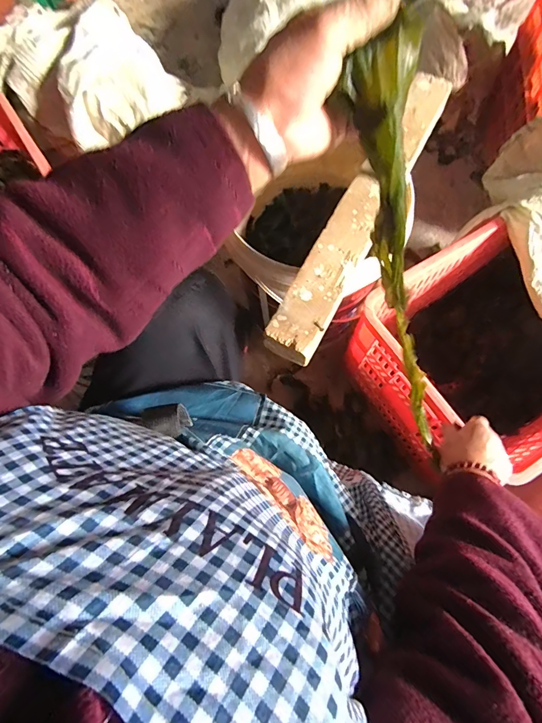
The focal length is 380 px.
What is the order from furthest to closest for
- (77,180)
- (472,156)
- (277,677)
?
1. (472,156)
2. (77,180)
3. (277,677)

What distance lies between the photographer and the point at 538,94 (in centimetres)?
84.9

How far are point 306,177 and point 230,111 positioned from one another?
590mm

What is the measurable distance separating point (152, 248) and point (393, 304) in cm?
23.0

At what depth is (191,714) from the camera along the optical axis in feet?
0.32

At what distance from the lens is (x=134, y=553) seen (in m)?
0.13

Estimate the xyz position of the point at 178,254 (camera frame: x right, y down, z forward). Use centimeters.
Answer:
(-6.6, -7.5, 27.0)

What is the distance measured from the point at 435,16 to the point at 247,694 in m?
1.37

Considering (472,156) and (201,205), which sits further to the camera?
(472,156)

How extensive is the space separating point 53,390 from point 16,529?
19.0 cm

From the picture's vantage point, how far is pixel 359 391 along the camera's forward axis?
0.85 metres

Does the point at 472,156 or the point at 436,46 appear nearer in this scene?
the point at 436,46

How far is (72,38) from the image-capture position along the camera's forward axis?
35.20 inches

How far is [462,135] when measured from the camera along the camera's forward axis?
1.10m

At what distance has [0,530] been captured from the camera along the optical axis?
12.5 cm

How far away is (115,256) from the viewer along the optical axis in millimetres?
256

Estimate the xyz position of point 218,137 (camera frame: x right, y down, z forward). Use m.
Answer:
(-0.033, -0.139, 0.236)

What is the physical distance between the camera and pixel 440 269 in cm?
68.9

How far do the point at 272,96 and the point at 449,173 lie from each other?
3.587ft

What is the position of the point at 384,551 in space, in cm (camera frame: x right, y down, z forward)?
(11.6, 19.3, 38.7)

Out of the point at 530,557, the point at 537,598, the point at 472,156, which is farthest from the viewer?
the point at 472,156

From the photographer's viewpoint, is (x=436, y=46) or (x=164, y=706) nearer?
(x=164, y=706)

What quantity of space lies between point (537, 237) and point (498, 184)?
23.1 cm
